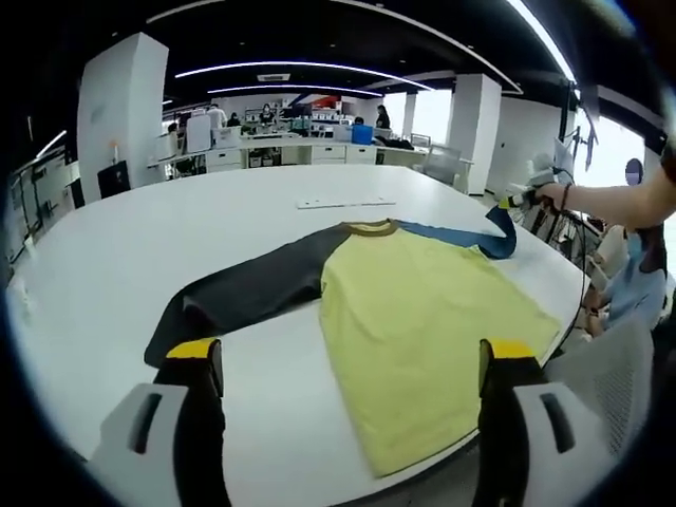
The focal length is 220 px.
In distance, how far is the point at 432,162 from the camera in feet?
9.081

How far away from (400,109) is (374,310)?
294.30 inches

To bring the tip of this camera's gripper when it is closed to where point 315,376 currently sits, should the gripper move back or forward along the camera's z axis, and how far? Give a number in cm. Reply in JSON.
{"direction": "forward", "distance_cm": 7.4}

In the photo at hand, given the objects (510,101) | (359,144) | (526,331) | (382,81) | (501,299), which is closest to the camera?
(526,331)

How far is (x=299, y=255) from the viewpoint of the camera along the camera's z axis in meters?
0.370

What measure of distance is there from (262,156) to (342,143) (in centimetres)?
272.8

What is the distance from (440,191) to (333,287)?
2.458 ft

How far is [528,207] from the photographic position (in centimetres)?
38.1

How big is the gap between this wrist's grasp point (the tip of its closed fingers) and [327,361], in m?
0.117

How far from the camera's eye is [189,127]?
5.240ft

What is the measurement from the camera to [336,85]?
584.4cm

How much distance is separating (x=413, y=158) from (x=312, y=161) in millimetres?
1647

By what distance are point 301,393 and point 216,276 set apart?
0.220 m

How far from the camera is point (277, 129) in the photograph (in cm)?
497.1

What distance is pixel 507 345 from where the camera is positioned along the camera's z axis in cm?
8.2

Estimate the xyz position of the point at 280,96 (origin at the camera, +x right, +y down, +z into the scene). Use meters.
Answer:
(-2.137, -4.761, 5.634)

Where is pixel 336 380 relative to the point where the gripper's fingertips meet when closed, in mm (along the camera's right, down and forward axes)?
(-9, 84, 72)

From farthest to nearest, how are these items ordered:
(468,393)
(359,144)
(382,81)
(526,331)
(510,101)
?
(382,81) > (510,101) > (359,144) > (526,331) > (468,393)

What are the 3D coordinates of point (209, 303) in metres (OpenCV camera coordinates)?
(-0.185, 0.075, 0.250)

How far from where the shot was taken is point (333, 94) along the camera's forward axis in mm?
6071

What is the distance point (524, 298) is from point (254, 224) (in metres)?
0.576

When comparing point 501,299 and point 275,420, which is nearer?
point 275,420

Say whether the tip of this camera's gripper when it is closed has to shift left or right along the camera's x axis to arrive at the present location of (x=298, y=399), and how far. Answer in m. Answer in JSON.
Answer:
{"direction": "left", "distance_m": 0.045}

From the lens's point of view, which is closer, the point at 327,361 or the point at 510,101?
the point at 327,361

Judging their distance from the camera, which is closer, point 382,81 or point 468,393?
point 468,393

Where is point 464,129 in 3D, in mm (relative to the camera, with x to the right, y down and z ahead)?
(2408, -2455, 3707)

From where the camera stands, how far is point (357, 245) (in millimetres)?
412
